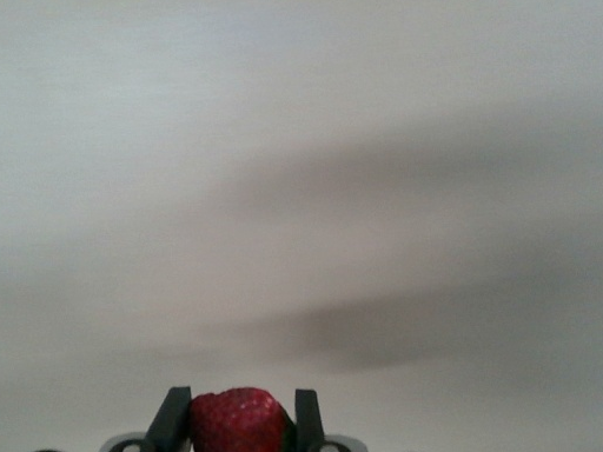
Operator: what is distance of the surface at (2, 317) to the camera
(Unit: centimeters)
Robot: It's about 22.8 cm away.
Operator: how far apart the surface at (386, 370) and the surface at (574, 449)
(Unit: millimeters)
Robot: Estimated: 111 mm.
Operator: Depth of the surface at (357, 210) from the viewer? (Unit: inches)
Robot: The surface at (357, 210) sits about 8.5 in away.
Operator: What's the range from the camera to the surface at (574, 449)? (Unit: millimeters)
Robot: 243 mm from the camera.
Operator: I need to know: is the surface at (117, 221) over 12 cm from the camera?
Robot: yes
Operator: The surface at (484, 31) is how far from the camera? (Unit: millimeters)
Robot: Roughly 197 mm.
